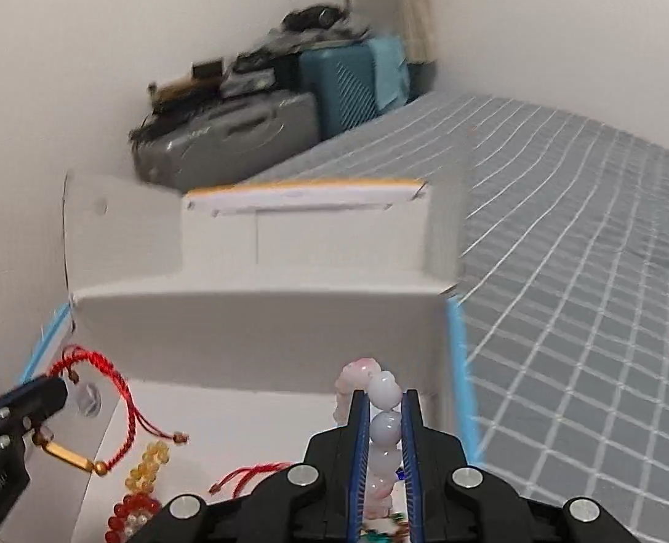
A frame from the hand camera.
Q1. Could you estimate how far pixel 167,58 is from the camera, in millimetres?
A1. 822 mm.

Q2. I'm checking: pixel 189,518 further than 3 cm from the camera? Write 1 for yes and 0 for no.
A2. 1

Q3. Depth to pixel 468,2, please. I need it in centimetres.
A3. 94.5 cm.

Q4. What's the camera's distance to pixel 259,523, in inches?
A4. 2.4 in.

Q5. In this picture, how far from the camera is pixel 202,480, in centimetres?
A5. 26.8 cm.

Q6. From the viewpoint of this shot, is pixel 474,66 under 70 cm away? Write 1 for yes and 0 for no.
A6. 0

